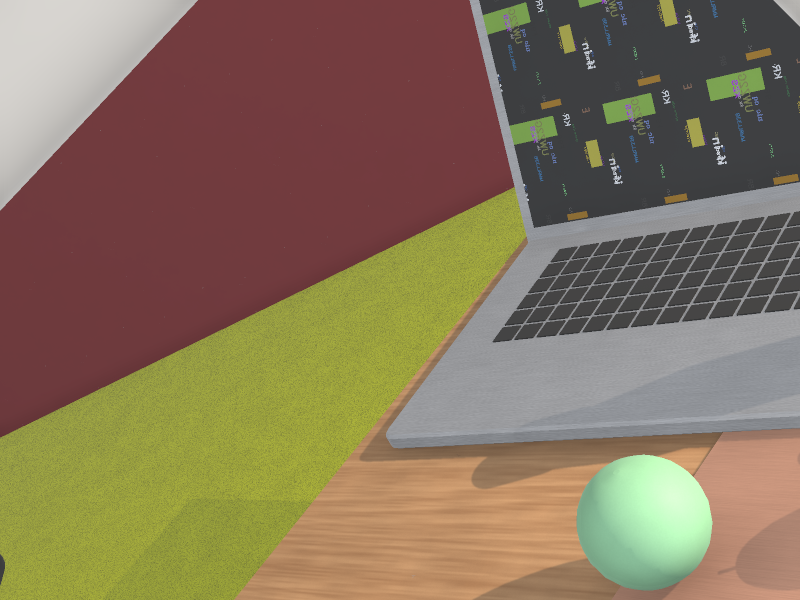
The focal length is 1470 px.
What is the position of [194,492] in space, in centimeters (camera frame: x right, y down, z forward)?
(-42.3, 39.6, 301.6)

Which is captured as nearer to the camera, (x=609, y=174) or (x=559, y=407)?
(x=559, y=407)

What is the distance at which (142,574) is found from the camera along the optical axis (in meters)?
2.833

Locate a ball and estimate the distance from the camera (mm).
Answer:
[644,522], 698 mm

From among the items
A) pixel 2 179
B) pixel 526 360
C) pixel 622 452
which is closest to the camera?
pixel 2 179

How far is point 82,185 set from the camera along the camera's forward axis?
352.6cm

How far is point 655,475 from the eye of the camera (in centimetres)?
71.0

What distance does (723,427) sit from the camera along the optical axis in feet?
2.674

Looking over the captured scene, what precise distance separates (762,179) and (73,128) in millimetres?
594

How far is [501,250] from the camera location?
128.71 inches

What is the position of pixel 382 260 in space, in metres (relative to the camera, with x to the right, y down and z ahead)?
(-0.042, -0.096, 3.560)

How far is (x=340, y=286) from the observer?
3554mm

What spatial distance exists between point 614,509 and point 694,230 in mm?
352

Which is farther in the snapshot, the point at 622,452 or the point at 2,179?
the point at 622,452

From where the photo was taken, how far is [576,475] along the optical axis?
86.0 cm

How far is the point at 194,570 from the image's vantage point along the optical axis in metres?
2.747

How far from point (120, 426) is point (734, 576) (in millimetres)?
2908

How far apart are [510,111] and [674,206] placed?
151 millimetres
